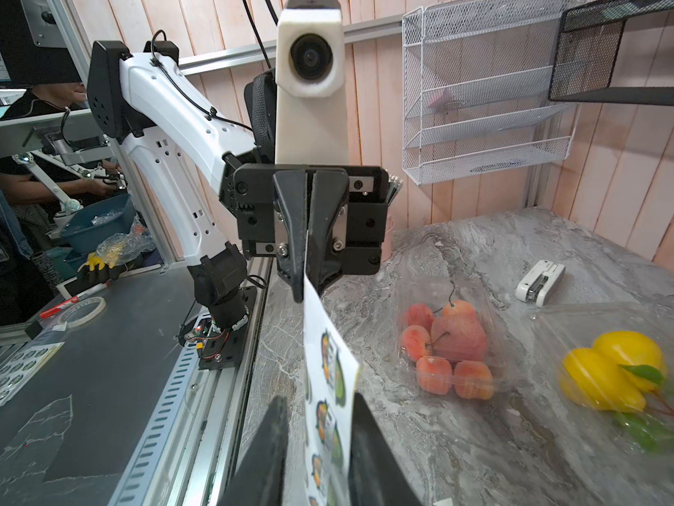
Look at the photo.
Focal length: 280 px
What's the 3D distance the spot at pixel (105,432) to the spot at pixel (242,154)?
41.4 cm.
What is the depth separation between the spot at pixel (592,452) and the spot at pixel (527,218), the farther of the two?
41.6 cm.
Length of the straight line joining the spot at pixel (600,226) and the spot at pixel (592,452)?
52.9 cm.
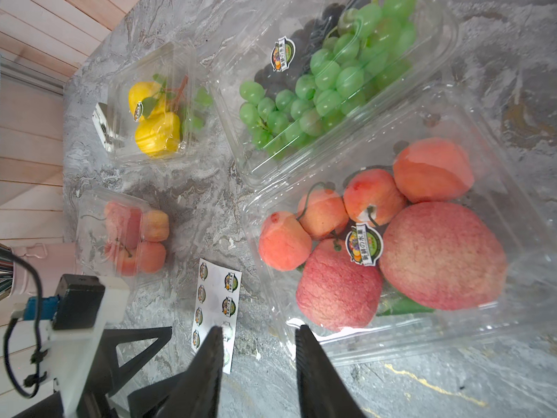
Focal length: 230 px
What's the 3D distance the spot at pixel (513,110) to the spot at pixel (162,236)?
39.7 cm.
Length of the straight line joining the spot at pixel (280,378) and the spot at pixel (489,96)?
30.1 cm.
